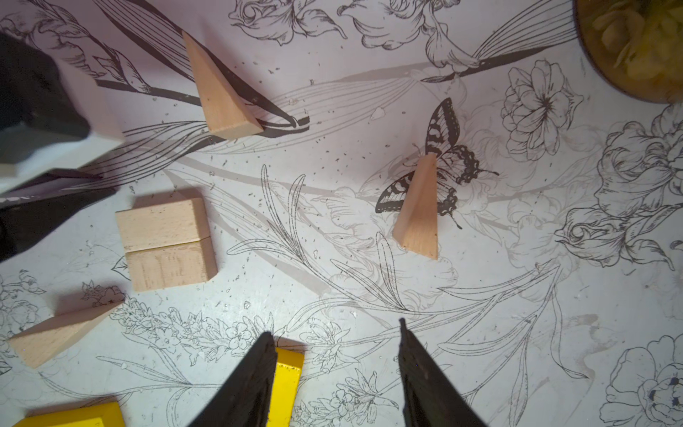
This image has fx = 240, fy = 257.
- How far the fingers are from the small tan block @ (x=179, y=264) (m)? Tell me briefly.
- 0.145 m.
- How far does the printed butterfly @ (x=459, y=169) sit to either side of the jaws (m)? Tell me briefly.
- 0.090 m to the right or so.
- Compute the up-down displacement of the yellow wooden bar @ (x=290, y=360) from the gripper's pointing axis in the gripper's frame. [m] Tell me briefly.
- Should be 0.096 m down.
- Looking at this frame, should the TCP go left to align with the yellow wooden bar @ (x=290, y=360)?
- Yes.
- The printed butterfly @ (x=459, y=169) — how far ahead of the fingertips along the approach axis (m)? Tell me briefly.
- 0.112 m.
- Which vertical way does the arm shift, in its camera's picture, to aim straight at the printed butterfly @ (x=459, y=169)? Tell me briefly.
- Should be up.
